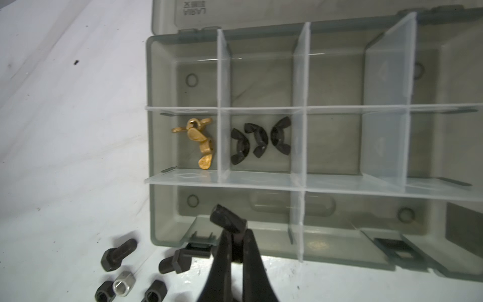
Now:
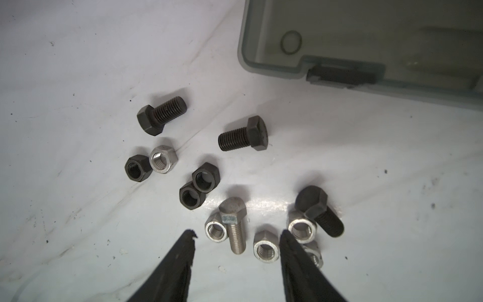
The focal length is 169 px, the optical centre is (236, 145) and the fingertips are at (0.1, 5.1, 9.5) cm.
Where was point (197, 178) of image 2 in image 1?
[149, 296]
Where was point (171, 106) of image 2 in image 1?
[124, 249]
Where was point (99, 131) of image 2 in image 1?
[74, 267]
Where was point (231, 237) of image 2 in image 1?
out of view
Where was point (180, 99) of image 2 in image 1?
[130, 242]
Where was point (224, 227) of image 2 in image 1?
out of view
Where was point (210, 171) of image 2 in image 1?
[156, 290]
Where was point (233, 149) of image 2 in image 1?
[168, 272]
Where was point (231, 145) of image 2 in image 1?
[166, 271]
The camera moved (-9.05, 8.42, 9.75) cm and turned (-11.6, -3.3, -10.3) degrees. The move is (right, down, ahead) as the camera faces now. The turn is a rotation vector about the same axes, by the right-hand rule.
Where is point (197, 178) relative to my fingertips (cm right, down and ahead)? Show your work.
Same point in image 1: (149, 296)
Lens distortion: small, but non-square pixels can throw off triangulation
Depth: about 16.3 cm
Right of the camera: about -3.7 cm
Down from the camera: about 2.9 cm
Offset = (right, down, depth) - fingertips = (-3.7, 2.9, 16.3) - (0.1, 5.1, 9.5) = (-3.8, -2.2, 6.8) cm
Between the fingers? no
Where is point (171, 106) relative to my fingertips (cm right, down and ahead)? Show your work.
Same point in image 1: (124, 249)
Lens distortion: small, but non-square pixels can throw off triangulation
Depth: about 14.8 cm
Right of the camera: about -5.7 cm
Down from the camera: about -3.2 cm
Offset = (right, down, depth) - fingertips = (-5.7, -3.2, 14.8) - (0.1, 5.1, 9.5) = (-5.8, -8.3, 5.3) cm
Between the fingers? no
